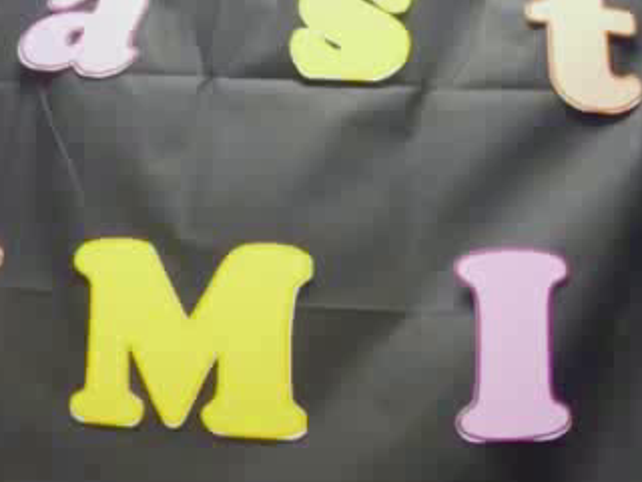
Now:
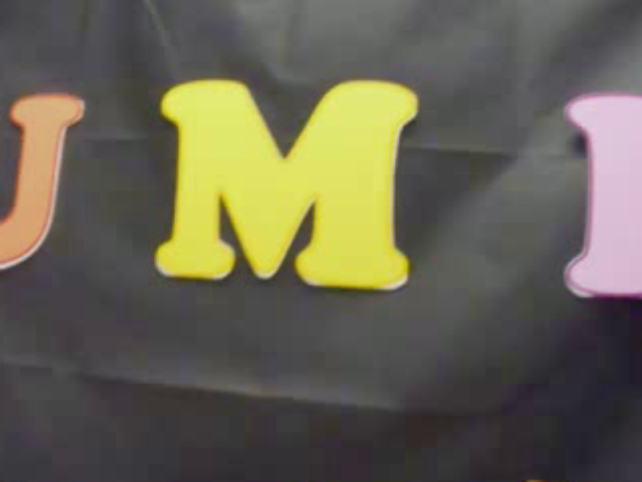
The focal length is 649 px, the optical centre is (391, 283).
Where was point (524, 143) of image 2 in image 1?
[415, 300]
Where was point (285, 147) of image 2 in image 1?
[189, 306]
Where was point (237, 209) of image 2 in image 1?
[145, 363]
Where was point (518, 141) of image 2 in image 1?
[409, 299]
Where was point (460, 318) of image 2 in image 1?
[356, 464]
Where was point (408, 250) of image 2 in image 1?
[305, 404]
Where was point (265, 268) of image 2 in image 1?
[173, 418]
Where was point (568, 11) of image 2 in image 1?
[460, 165]
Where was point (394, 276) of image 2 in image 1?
[293, 428]
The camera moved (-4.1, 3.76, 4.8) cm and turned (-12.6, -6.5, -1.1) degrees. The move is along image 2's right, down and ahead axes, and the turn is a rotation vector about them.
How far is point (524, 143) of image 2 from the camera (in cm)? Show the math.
In image 1: (415, 300)
Lens distortion: too large to triangulate
Estimated depth ≈ 79.4 cm
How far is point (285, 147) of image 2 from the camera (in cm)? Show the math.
In image 1: (189, 306)
Lens distortion: too large to triangulate
Estimated depth ≈ 81.8 cm
